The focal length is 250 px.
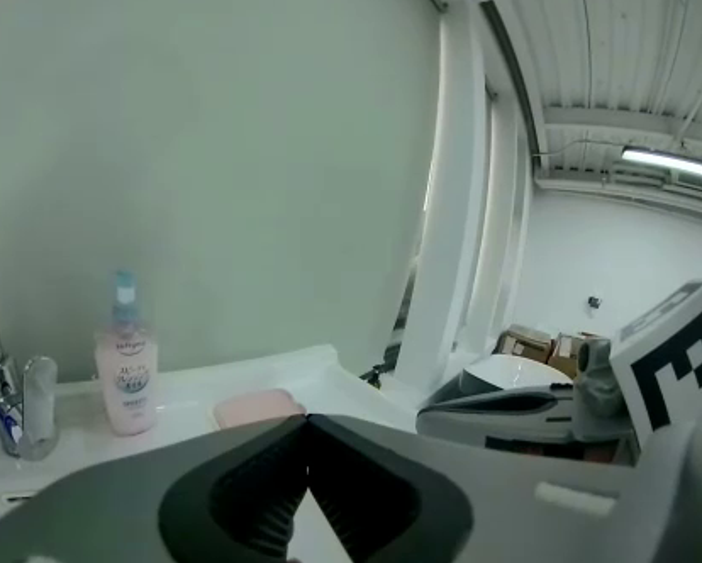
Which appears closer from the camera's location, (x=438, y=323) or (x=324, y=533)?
(x=324, y=533)

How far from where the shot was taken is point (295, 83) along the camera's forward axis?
1.801 ft

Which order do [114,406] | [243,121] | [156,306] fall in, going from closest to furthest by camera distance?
[114,406] → [156,306] → [243,121]

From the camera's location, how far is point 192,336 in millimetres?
470

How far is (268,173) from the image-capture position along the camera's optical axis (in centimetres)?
54.8

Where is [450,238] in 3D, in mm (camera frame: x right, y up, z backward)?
(459, 200, -1167)

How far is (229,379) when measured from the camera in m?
0.337

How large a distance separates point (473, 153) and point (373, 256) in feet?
2.368

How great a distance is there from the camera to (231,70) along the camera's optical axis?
16.51 inches

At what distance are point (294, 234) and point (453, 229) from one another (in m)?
0.816

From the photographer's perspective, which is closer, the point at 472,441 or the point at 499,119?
the point at 472,441

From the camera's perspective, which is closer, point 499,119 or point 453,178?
point 453,178

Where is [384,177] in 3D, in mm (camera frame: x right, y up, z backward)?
(125, 377, -905)

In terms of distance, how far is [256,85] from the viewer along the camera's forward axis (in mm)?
473

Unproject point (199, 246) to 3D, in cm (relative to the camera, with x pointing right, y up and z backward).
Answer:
(-30.0, 7.4, -45.4)

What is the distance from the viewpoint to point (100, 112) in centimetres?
26.0

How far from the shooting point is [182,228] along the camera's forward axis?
420 millimetres

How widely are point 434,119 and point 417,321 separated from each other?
1.000m

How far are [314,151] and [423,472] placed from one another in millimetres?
712

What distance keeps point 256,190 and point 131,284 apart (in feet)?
1.310

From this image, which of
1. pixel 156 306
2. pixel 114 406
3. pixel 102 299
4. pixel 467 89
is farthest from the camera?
pixel 467 89

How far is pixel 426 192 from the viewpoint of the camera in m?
1.199

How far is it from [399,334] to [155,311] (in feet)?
3.657
